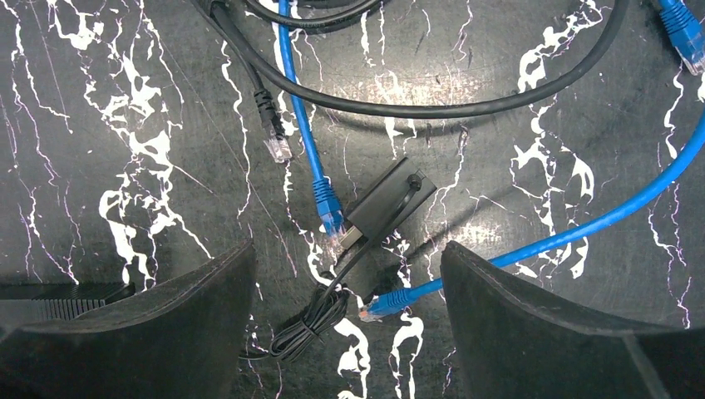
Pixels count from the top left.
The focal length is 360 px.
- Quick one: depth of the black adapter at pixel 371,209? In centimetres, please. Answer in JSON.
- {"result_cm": 20.3}
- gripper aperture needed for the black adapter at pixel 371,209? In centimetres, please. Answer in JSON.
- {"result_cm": 2.6}
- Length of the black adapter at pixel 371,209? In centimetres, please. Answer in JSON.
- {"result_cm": 6.4}
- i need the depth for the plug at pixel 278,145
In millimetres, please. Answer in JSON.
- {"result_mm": 220}
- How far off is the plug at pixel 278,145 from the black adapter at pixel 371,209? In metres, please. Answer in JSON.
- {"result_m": 0.071}
